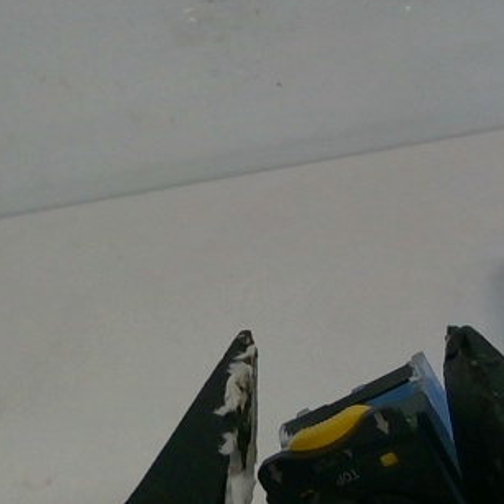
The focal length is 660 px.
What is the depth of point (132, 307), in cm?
48.4
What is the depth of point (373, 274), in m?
0.463
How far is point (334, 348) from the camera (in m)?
0.425
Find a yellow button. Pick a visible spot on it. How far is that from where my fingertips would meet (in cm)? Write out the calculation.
Where the fingertips would meet: at (357, 357), depth ≈ 10.0 cm
Yellow button: at (327, 432), depth ≈ 8.8 cm
Forward = object depth - fingertip depth = 8.8 - 10.0 = -1.2 cm
Right of the fingertips ≈ -0.5 cm
Down from the fingertips ≈ 0.7 cm
Straight-line distance = √(forward² + right² + down²) = √((-1.2)² + (-0.5)² + 0.7²) = 1.5 cm
